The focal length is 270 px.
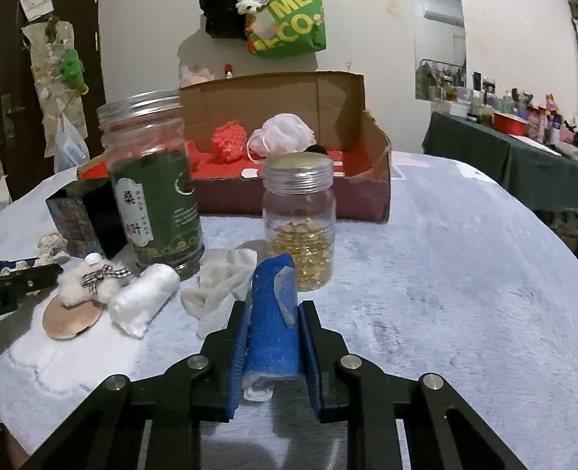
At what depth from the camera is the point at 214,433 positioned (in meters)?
0.09

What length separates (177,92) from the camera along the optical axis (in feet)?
0.46

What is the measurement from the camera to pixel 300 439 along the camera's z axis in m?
0.09

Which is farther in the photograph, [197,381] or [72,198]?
[72,198]

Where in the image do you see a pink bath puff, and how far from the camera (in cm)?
(284,135), 37.1 cm

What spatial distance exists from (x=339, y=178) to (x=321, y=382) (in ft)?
0.56

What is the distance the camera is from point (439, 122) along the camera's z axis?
1.04m

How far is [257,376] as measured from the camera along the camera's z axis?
0.09m

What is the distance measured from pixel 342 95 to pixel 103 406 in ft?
1.54

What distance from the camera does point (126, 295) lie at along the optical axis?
0.13m

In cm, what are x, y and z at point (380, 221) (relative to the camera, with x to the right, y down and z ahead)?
(8.3, -1.2, 23.6)

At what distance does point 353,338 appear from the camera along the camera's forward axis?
132 millimetres

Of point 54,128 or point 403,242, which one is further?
point 54,128

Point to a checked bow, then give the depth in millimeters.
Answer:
[91,283], 140 millimeters

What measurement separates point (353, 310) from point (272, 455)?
0.09 metres

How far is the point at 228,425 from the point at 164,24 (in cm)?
164.5

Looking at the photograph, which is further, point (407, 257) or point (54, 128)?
point (54, 128)

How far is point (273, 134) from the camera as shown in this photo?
1.231 feet

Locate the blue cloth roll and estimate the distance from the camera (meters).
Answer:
(273, 325), 0.106 meters

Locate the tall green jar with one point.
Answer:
[155, 210]

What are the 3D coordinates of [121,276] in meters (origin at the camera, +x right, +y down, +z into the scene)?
(-0.116, 0.028, 0.162)

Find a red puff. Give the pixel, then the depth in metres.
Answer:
(229, 142), 0.391 metres
